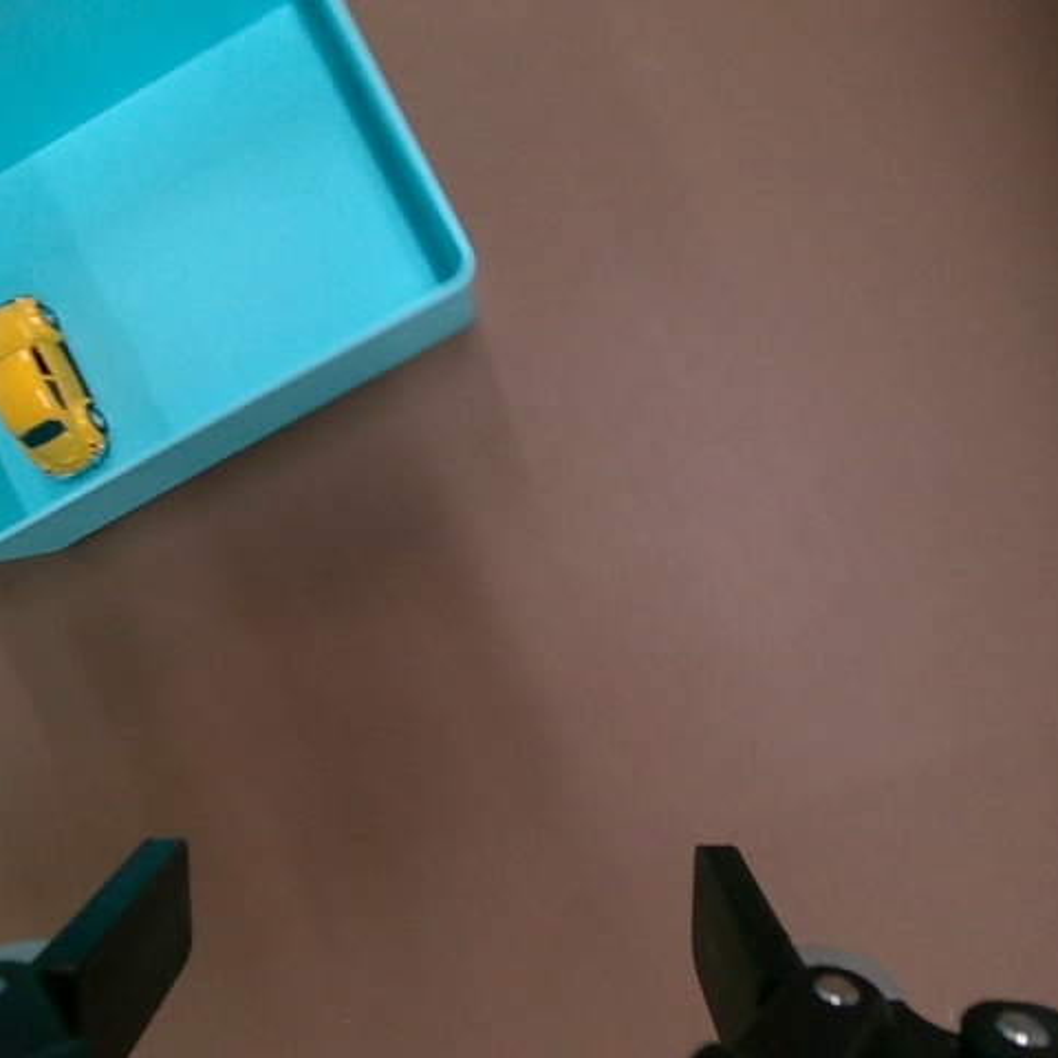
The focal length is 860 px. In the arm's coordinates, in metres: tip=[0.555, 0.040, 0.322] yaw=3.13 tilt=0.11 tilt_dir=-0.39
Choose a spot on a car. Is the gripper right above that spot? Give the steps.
Car: at (38, 419)
Where the gripper would land: (539, 617)
Gap right in the picture ~ -0.280 m
Gap up in the picture ~ 0.119 m
Picture right, in the arm's axes = (cos(yaw), sin(yaw)) = (cos(3.13), sin(3.13)) = (-1.000, 0.012)
Picture up, in the arm's axes = (-sin(yaw), cos(yaw)) = (-0.012, -1.000)
Move = gap right * picture right + gap up * picture up = -0.280 * (-1.000, 0.012) + 0.119 * (-0.012, -1.000) = (0.279, -0.122) m
Target = tip + move = (0.555, 0.040) + (0.279, -0.122) = (0.834, -0.082) m
Distance to move = sqrt(0.279**2 + (-0.122)**2) = 0.305 m
Lined up (within 0.02 m)? 0.305 >= 0.02, so no
